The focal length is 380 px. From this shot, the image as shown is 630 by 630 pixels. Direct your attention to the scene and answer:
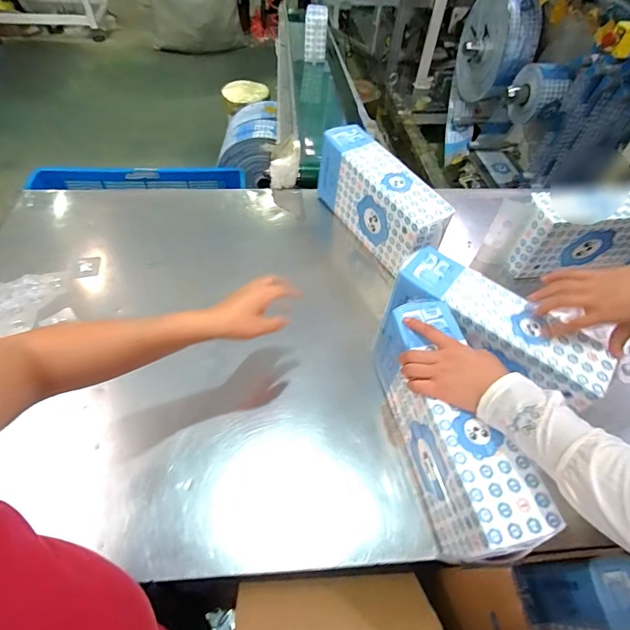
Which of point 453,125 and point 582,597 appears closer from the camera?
point 582,597

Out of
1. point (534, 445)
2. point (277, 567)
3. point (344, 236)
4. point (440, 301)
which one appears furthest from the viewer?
point (344, 236)

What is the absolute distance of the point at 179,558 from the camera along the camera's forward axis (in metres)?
0.504

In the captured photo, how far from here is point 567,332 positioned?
1.755ft

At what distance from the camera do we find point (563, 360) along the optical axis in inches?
20.77

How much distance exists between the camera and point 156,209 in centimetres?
95.5

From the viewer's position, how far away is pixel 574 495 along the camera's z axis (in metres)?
0.365

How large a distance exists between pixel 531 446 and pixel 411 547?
249 mm

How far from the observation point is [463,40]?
2.177m

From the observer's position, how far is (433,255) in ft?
2.087

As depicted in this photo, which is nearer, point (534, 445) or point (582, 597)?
point (534, 445)

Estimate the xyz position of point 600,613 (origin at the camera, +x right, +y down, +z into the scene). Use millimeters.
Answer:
(367, 384, 491)

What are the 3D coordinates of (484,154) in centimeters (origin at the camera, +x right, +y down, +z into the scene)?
(96.5, -91.5, 217.6)

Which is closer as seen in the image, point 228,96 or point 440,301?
point 440,301

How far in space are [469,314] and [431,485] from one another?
247mm

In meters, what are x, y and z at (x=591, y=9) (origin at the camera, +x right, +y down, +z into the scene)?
(0.945, -1.047, 1.306)

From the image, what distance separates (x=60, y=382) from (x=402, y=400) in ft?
1.448

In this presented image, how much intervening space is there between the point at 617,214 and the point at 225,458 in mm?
831

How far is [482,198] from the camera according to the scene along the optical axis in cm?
96.7

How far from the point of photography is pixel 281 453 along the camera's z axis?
1.997 ft

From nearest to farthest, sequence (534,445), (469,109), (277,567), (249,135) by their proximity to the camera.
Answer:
(534,445)
(277,567)
(249,135)
(469,109)

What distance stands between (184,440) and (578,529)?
0.600 meters

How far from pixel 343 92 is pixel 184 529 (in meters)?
2.086
